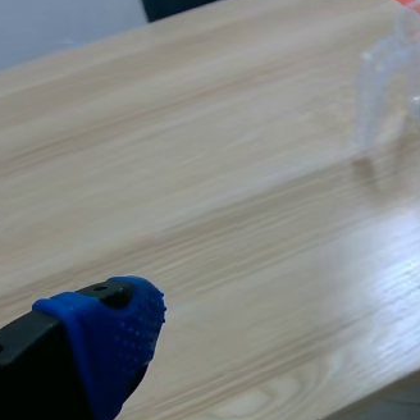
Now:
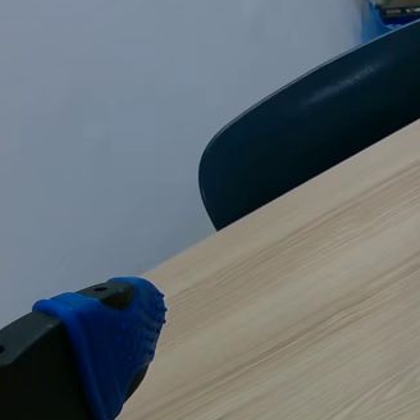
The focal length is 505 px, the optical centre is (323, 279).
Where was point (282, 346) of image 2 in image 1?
[211, 92]
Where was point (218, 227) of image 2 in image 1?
[151, 20]
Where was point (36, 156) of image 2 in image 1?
out of view
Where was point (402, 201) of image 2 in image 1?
[324, 11]
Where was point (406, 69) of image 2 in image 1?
out of view
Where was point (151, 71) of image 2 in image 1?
out of view
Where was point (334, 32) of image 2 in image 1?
out of view
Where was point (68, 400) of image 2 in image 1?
on the gripper
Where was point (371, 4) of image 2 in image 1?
out of view
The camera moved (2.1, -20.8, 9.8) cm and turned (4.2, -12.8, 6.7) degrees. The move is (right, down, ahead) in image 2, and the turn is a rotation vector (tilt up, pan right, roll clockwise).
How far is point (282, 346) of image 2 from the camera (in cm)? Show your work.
Match in image 1: (211, 92)
Lens distortion: small
With the camera's turn undone = (211, 92) rotated by (-4.2, 12.8, -6.7) degrees = (309, 145)
Parallax in y = 145 - 346 = -201 px
Pixels from centre = 145 - 279 = -134 px
Depth = (focal length × move down - pixels from centre × move ahead) / parallax = (505 × (-20.8) - (-134) × 9.8) / (-201) = (-10504 - (-1313.2)) / (-201) = -9190.8 / (-201) = 45.7 cm
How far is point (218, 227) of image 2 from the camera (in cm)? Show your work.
Match in image 1: (151, 20)
Lens distortion: small
With the camera's turn undone = (151, 20) rotated by (-4.2, 12.8, -6.7) degrees = (249, 91)
Parallax in y = 91 - 227 = -136 px
Pixels from centre = 91 - 279 = -188 px
Depth = (focal length × move down - pixels from centre × move ahead) / parallax = (505 × (-20.8) - (-188) × 9.8) / (-136) = (-10504 - (-1842.4)) / (-136) = -8661.6 / (-136) = 63.7 cm
